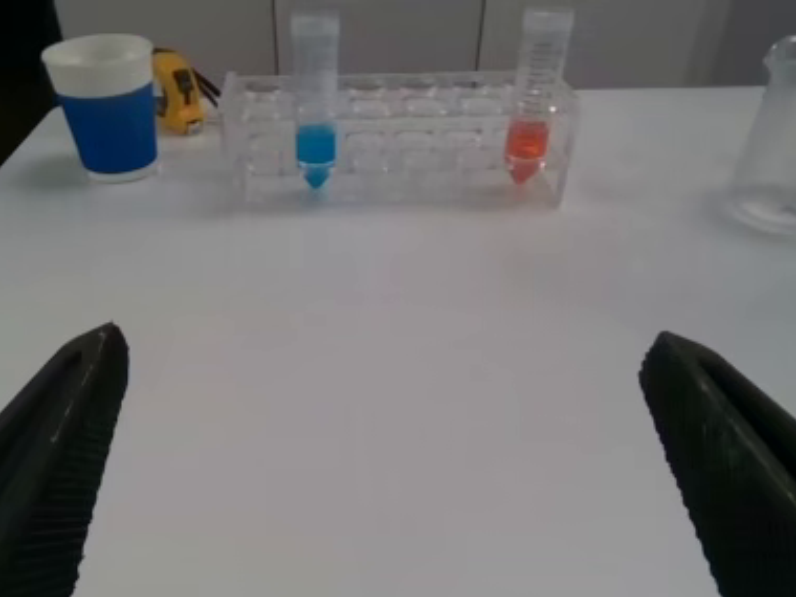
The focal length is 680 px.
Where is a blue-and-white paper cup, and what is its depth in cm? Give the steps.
Position in the image: (97, 63)
Edges: (64, 110), (154, 106)
Apparent size = sqrt((154 - 64)^2 + (110 - 106)^2) = 90 px
True size: about 6.4 cm
Distance from the camera = focal length * true size / apparent size = 680 * 6.4 / 90 = 48.4 cm
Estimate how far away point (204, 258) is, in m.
0.437
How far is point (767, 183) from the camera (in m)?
0.439
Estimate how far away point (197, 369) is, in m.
0.353
